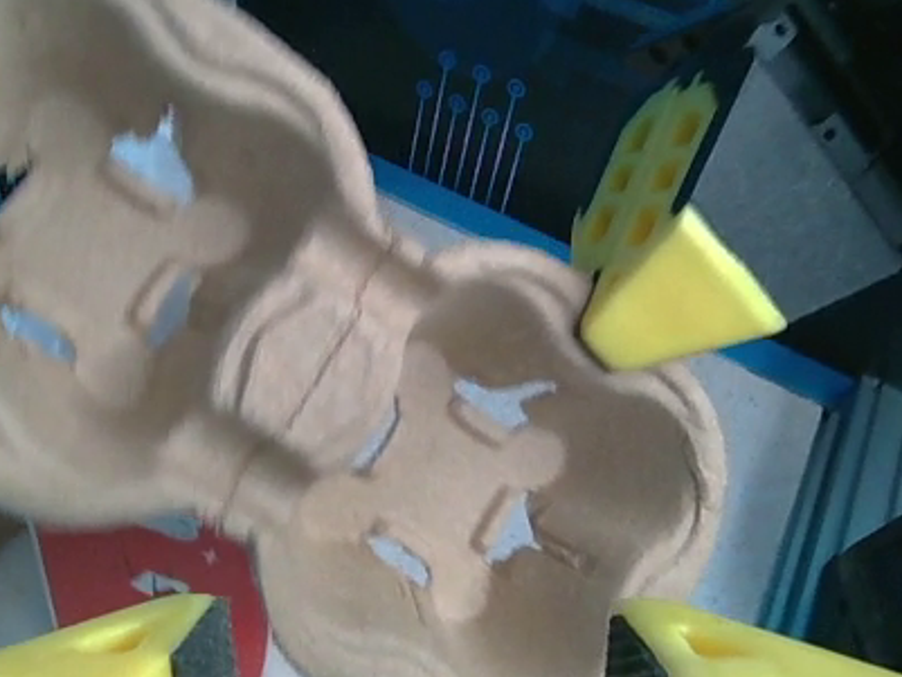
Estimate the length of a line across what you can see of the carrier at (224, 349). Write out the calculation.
Actual size ≈ 9.1 cm
Endpoints: (124, 525), (353, 127)
Size in the image = √((353 − 124)² + (525 − 127)²) = 459 px
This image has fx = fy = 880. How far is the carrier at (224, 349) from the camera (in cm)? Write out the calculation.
Depth = focal length × actual size ÷ size in the image = 880 × 9.1 ÷ 459 = 17.4 cm
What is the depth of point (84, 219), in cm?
19.9
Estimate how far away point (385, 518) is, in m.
0.219
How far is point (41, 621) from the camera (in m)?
0.529
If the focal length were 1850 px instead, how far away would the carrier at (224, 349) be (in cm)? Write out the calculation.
Depth = focal length × actual size ÷ size in the image = 1850 × 9.1 ÷ 459 = 36.7 cm
